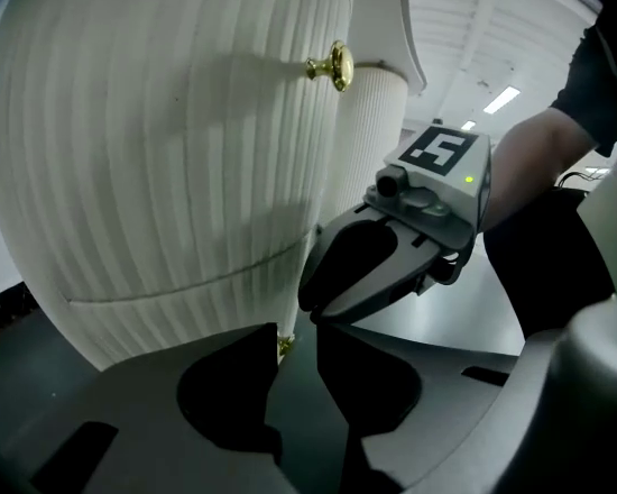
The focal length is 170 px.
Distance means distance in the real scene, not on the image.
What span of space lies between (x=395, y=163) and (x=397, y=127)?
667mm

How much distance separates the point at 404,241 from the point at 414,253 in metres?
0.012

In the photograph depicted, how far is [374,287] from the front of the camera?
0.329 ft

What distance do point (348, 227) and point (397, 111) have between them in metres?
0.709

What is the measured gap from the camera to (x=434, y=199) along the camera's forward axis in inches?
4.16

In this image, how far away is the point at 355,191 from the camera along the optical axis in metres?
0.653

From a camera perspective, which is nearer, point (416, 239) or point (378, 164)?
point (416, 239)

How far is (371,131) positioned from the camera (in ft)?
1.791

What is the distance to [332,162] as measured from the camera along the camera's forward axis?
0.656 meters

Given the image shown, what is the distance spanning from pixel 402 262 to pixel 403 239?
0.020m

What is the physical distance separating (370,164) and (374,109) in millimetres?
211

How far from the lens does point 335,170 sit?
0.658 meters

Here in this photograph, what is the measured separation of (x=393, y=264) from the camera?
105 mm

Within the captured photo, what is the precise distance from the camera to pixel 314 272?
0.419ft

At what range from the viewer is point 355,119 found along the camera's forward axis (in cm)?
53.6

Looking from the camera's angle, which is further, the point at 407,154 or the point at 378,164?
the point at 378,164

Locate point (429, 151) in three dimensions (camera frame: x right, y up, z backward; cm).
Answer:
(9.8, 7.5, -11.0)

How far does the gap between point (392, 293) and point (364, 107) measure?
2.270 ft

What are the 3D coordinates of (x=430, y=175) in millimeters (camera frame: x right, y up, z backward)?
(86, 49, -101)

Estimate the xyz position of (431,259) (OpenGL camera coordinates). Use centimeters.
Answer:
(7.9, -0.9, -9.8)
